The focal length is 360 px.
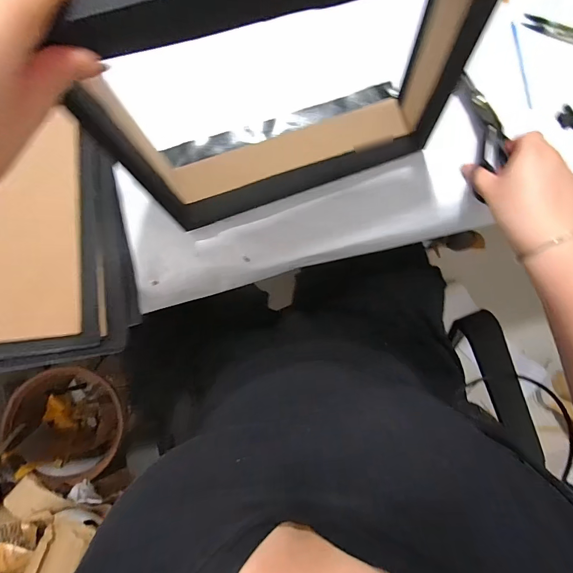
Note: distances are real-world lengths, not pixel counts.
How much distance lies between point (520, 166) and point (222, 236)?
0.33 m

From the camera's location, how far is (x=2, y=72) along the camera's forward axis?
0.15m

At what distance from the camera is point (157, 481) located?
0.27 metres

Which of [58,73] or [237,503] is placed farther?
[237,503]

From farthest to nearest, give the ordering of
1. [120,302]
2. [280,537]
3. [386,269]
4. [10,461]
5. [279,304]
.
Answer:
[10,461] → [279,304] → [386,269] → [120,302] → [280,537]

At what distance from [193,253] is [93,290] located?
0.360 ft

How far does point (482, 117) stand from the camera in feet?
1.35

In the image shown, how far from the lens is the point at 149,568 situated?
0.21m

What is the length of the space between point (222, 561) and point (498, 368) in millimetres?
468

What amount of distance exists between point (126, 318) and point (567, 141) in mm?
569

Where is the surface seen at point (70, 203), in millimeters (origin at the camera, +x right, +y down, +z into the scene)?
(-233, -92, 417)

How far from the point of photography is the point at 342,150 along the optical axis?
0.43 m

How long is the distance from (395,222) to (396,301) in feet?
0.47

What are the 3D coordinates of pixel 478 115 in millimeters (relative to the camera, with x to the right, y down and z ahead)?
(234, -209, 412)

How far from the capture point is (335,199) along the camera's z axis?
1.450 feet

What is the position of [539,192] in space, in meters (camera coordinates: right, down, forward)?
(0.250, -0.094, 0.330)

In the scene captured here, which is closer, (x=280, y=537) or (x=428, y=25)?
(x=280, y=537)

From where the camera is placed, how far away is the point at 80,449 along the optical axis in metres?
0.93

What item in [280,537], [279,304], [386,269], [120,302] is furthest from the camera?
[279,304]

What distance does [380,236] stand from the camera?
45.3cm

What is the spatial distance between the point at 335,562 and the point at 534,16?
64.1cm

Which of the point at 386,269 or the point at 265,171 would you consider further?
the point at 386,269

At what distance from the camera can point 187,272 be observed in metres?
0.43
